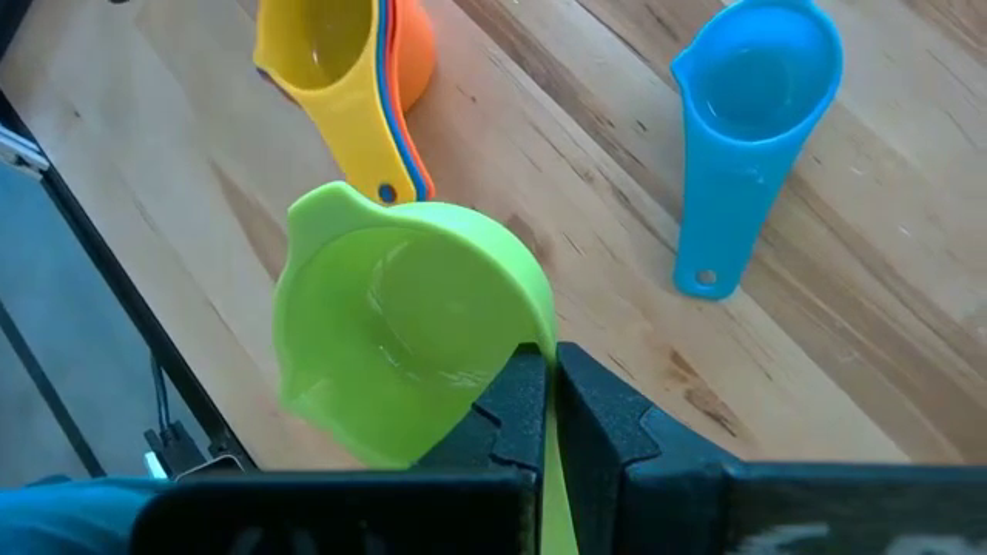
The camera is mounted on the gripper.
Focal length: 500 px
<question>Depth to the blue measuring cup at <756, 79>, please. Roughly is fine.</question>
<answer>approx. 22 centimeters</answer>
